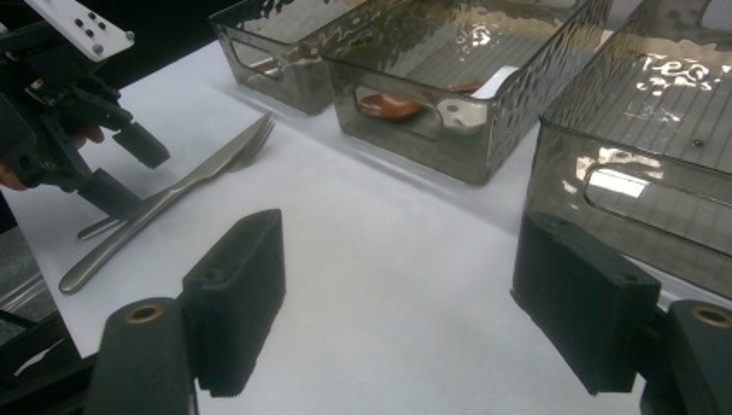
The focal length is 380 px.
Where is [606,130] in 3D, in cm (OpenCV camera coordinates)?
(19.7, -6.3, 30.5)

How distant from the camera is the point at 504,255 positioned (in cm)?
24.3

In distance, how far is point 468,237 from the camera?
257mm

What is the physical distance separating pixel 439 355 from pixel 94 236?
0.30 metres

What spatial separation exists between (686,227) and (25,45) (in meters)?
0.43

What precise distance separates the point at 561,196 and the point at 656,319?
0.18m

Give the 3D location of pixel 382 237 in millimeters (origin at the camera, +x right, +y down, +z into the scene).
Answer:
(12, 21, 268)

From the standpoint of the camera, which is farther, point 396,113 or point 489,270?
point 396,113

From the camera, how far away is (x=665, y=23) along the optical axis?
0.34 meters

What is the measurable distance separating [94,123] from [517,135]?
1.108ft

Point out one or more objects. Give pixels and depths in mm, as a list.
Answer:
- cutlery (182, 185): 333 mm

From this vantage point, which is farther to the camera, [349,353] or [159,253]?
[159,253]

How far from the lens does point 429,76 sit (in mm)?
399

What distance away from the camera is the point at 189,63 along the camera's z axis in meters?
0.52

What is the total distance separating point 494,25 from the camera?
0.45 m

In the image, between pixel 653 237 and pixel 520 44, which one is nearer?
pixel 653 237

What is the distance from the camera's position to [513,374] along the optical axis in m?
0.20

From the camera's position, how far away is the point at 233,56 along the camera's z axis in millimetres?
416
